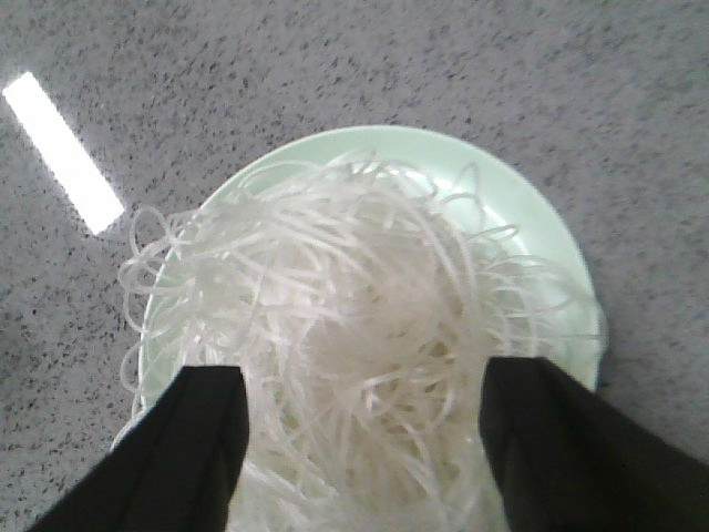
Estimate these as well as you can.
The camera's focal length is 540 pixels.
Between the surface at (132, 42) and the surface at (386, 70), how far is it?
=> It comes to 15.3 centimeters.
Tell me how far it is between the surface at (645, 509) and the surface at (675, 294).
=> Best guess: 18.3 centimeters.
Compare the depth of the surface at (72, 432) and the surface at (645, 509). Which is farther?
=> That's the surface at (72, 432).
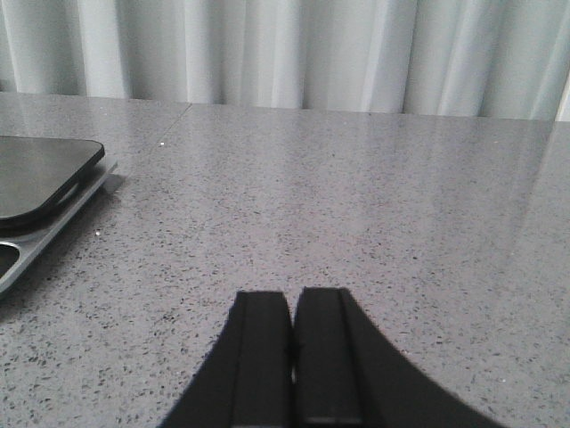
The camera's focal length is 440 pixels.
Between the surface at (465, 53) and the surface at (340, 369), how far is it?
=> It comes to 67.6 centimeters.
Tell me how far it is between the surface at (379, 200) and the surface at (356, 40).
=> Best guess: 35.4 centimeters.
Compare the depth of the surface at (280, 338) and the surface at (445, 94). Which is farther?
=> That's the surface at (445, 94).
